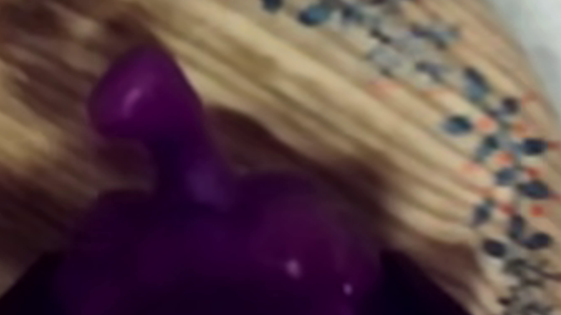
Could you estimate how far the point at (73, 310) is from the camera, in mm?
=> Somewhere near 102 mm.
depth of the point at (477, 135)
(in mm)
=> 143 mm or so.
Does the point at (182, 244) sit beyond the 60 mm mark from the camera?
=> yes
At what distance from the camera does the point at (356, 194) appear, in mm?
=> Estimated at 145 mm.
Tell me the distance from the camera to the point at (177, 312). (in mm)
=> Its depth is about 98 mm.
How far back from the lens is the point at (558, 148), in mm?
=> Approximately 145 mm.
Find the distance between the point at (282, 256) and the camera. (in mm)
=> 100 mm or so.
